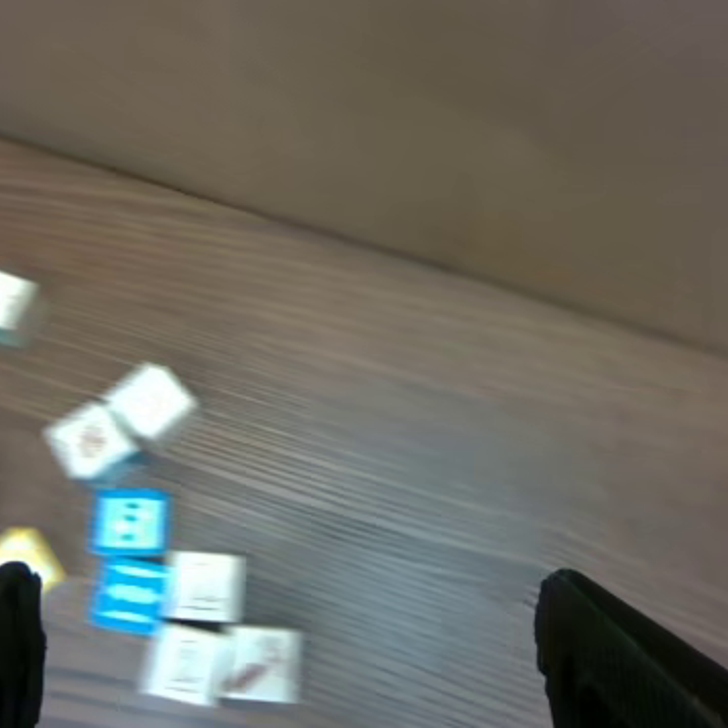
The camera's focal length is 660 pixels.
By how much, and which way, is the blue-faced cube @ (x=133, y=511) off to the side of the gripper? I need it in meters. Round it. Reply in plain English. Measured sideways from the fingers, the position of the blue-faced cube @ (x=133, y=511) is 0.08 meters to the left.
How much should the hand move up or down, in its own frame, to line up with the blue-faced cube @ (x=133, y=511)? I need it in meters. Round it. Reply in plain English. The gripper's vertical error to the blue-faced cube @ (x=133, y=511), expressed in its own frame, is 0.12 meters down.
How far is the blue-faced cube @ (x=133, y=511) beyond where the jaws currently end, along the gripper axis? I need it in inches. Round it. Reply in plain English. Moving straight along its axis, the tool tip reaches the level of the blue-faced cube @ (x=133, y=511) after 7 inches.
